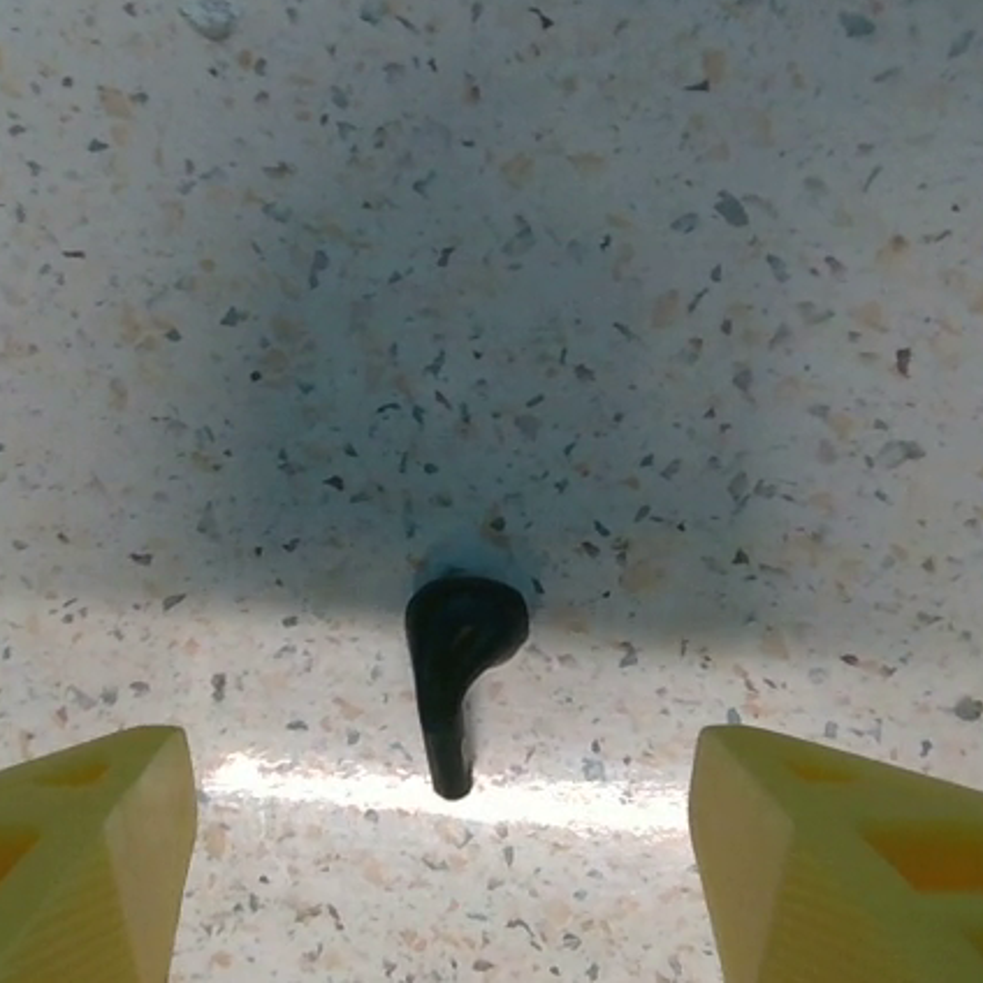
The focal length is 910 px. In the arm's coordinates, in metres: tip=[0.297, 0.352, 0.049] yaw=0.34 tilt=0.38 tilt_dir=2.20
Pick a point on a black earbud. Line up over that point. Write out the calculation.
Black earbud: at (462, 622)
Spot straight below the gripper: (461, 684)
Error right in the image ~ 0.001 m
Error up in the image ~ 0.008 m
Image right, in the arm's axes = (cos(yaw), sin(yaw)) = (cos(0.34), sin(0.34)) = (0.943, 0.333)
Image up, in the arm's axes = (-sin(yaw), cos(yaw)) = (-0.333, 0.943)
Move = error right * image right + error up * image up = 0.001 * (0.943, 0.333) + 0.008 * (-0.333, 0.943) = (-0.002, 0.008) m
New position = tip + move = (0.297, 0.352) + (-0.002, 0.008) = (0.295, 0.360) m
Length of the move = sqrt((-0.002)**2 + 0.008**2) = 0.008 m
Already lined up (within 0.02 m)? 0.008 < 0.02, so yes
